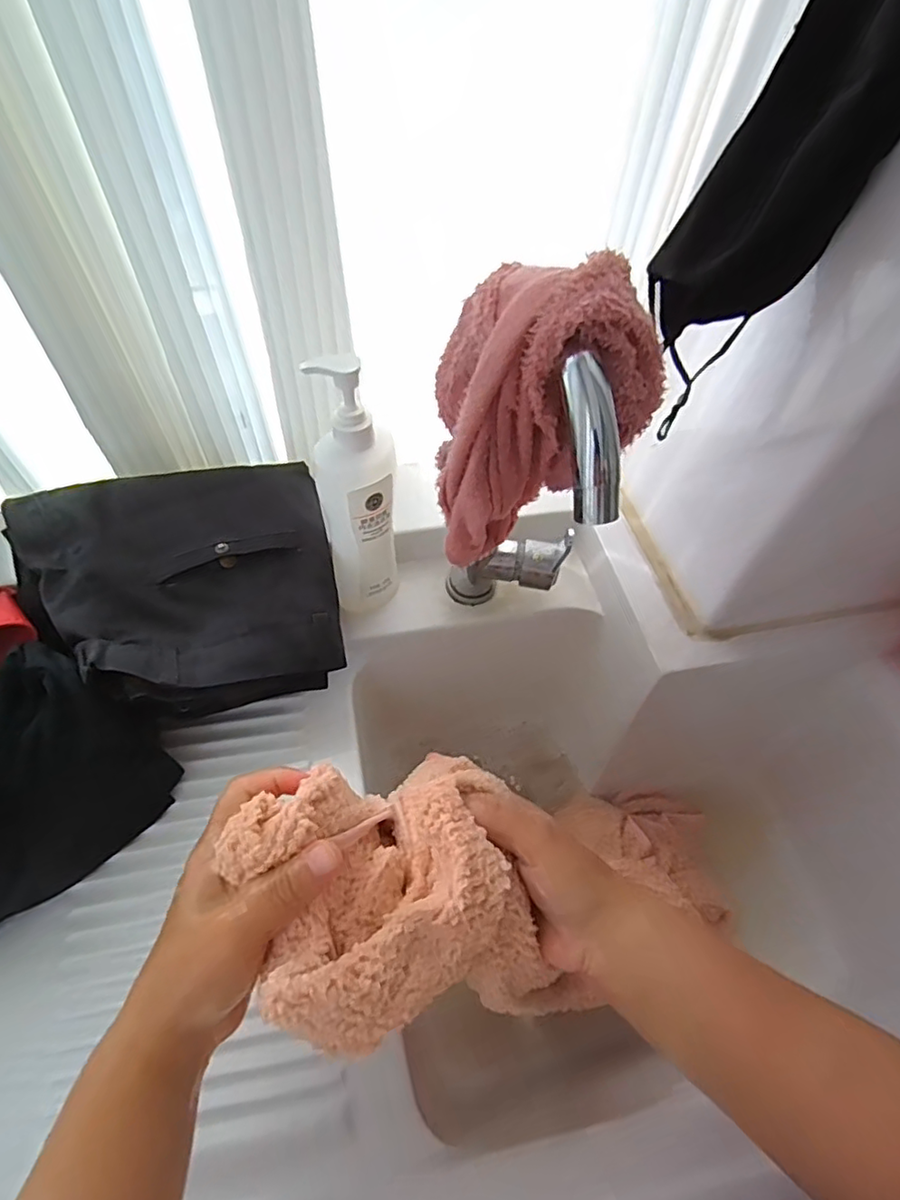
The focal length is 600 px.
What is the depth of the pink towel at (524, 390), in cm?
35.0
